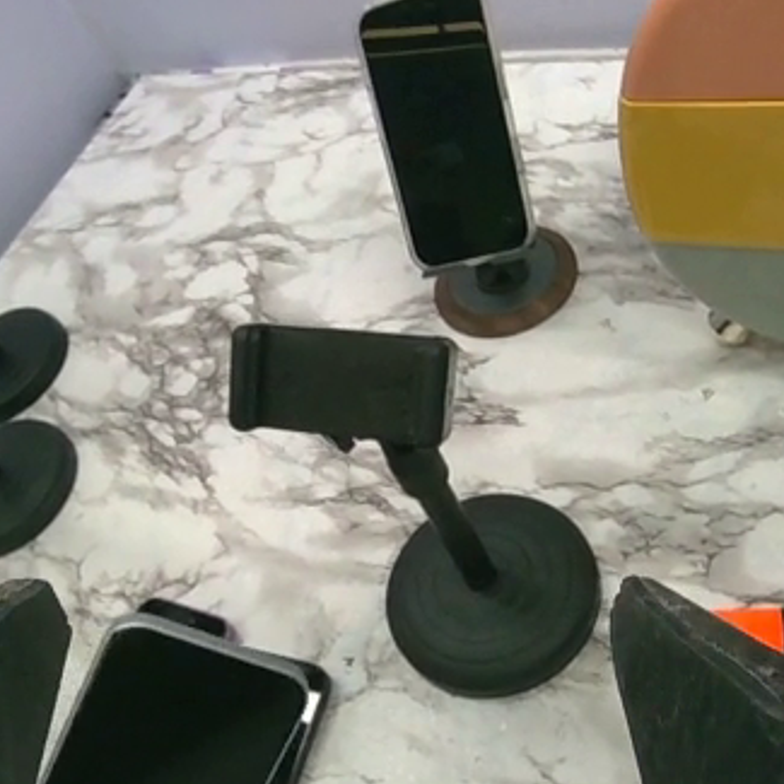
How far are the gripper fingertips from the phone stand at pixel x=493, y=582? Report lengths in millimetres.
342 millimetres

